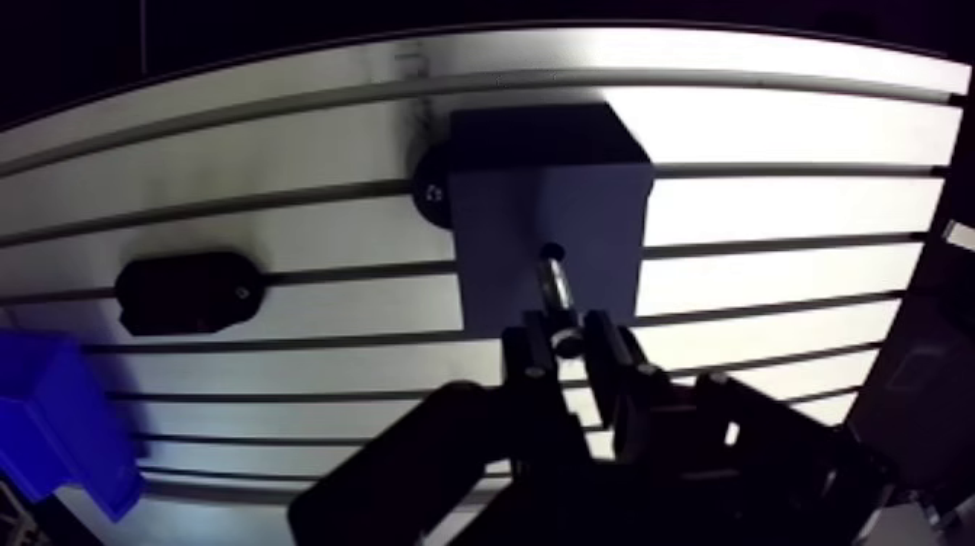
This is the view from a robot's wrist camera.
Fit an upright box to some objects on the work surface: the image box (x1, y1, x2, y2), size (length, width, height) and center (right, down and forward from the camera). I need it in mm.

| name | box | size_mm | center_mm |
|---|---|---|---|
| black plastic part | [115, 251, 266, 335] | [100, 39, 27] | [-176, 12, 290] |

